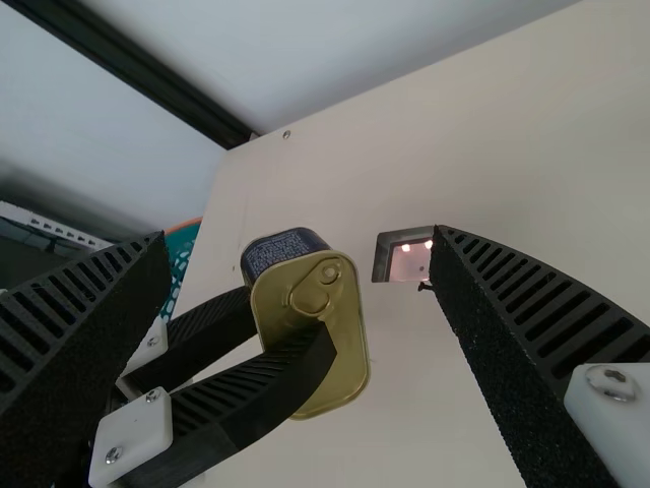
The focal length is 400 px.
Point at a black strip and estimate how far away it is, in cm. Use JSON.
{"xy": [68, 20], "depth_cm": 51.4}
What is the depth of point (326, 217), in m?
0.462
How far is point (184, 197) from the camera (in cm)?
100.0
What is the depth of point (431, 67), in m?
0.439
